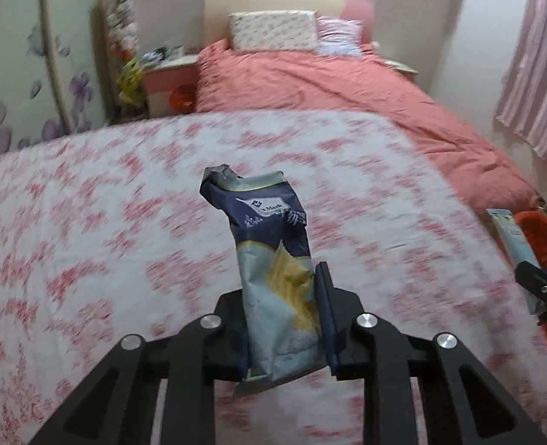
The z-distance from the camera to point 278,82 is 4.0 feet.
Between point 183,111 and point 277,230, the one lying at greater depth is point 183,111.
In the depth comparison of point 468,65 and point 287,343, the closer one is point 287,343.
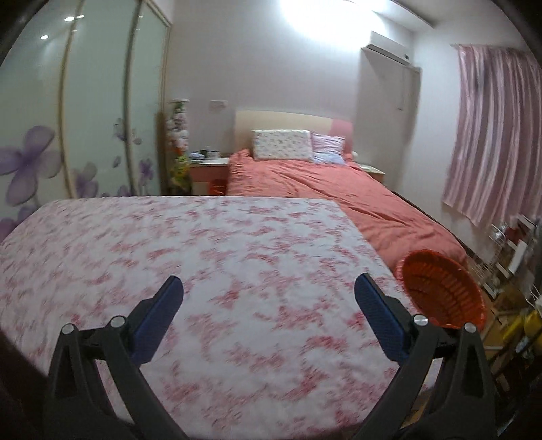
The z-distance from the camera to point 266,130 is 7.2 feet.
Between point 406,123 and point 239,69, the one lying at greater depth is point 406,123.
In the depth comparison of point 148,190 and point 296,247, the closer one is point 296,247.
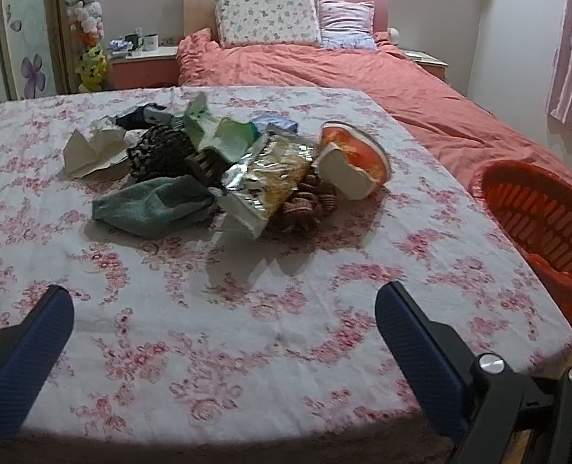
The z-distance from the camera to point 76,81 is 6.4 feet.
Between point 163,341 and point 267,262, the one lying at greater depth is point 267,262.
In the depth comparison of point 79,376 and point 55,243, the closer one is point 79,376.
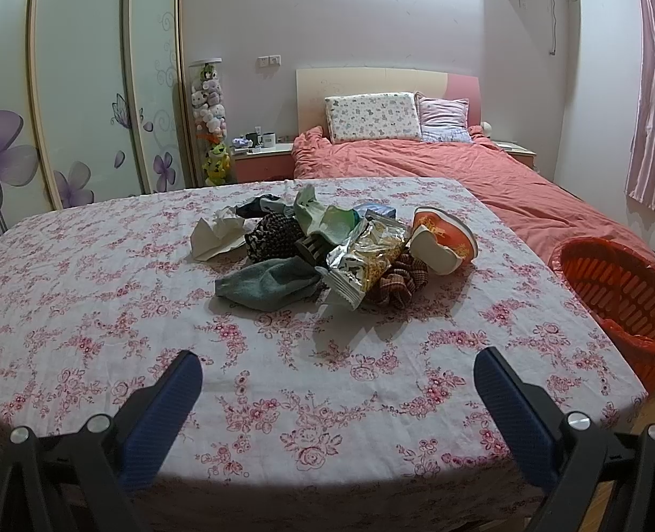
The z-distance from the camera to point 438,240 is 1.1 feet.
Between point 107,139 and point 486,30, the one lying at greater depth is point 486,30.
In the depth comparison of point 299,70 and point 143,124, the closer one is point 143,124.
